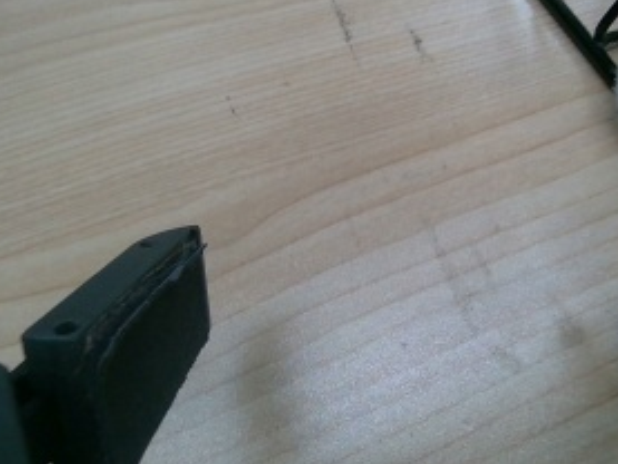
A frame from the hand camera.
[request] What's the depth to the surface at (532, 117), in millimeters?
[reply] 136 millimeters
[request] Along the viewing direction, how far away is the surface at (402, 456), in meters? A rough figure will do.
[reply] 0.10 meters
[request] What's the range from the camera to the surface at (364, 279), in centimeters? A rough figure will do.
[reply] 12 centimeters
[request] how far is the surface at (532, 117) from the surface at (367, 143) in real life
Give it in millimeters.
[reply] 50 millimeters
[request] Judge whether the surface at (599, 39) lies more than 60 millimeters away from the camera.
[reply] yep
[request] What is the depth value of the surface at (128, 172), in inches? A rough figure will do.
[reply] 6 inches
